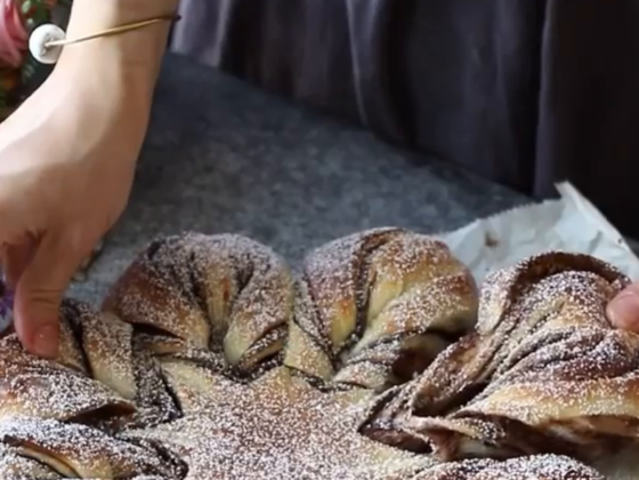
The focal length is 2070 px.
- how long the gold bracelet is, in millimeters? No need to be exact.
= 69
